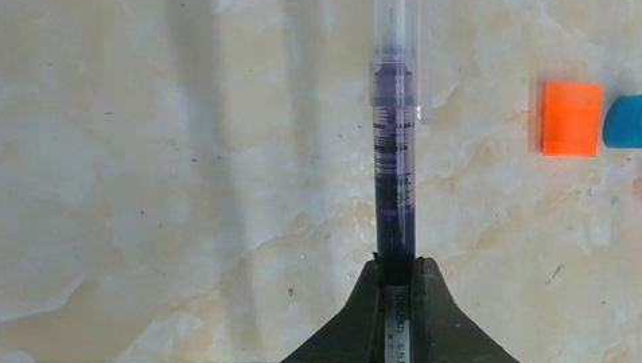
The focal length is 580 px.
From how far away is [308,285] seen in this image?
0.21m

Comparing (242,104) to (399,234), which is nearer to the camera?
(399,234)

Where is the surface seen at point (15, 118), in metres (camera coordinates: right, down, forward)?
(-0.088, -0.018, 0.184)

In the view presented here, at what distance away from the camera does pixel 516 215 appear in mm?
240

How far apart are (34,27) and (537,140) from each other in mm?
187

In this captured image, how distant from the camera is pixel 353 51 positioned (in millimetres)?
214

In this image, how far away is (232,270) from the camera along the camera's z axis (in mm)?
205

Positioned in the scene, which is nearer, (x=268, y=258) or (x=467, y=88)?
(x=268, y=258)

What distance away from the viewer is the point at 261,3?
8.01 inches

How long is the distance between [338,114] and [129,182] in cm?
7.4

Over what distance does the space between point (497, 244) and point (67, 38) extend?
0.17 meters

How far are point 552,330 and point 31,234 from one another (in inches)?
8.16

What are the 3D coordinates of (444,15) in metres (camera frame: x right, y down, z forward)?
(0.049, -0.065, 0.225)

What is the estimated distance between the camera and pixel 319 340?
94 millimetres

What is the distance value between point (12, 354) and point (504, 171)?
18.5 cm

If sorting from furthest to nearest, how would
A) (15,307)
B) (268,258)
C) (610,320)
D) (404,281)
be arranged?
(610,320), (268,258), (15,307), (404,281)

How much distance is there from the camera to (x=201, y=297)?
203mm

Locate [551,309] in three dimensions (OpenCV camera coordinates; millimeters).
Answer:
(104, 58, 249)

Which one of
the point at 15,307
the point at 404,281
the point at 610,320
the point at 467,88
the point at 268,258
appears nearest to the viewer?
the point at 404,281

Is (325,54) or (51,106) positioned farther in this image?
(325,54)

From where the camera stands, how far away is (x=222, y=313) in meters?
0.20

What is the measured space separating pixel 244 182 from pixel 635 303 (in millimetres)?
199

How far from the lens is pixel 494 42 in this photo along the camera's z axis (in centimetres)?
23.2
